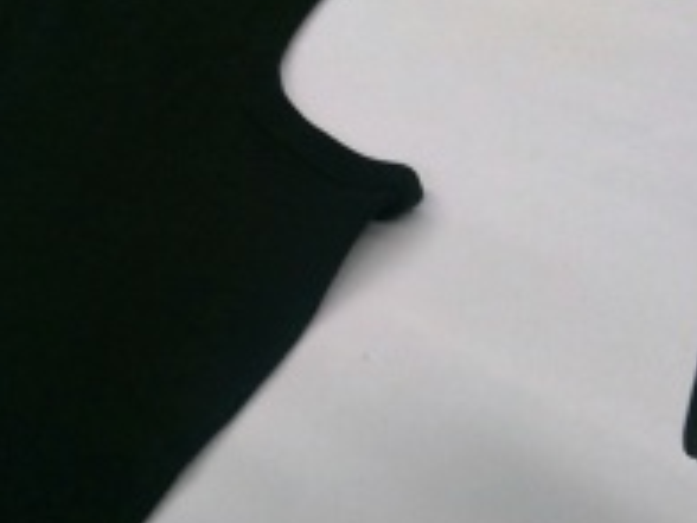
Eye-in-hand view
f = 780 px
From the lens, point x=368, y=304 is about 235 millimetres away.
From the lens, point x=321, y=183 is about 261 millimetres away.
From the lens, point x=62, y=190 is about 257 millimetres away.
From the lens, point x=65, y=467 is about 193 millimetres away.
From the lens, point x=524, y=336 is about 229 millimetres away.
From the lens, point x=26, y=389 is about 207 millimetres away.
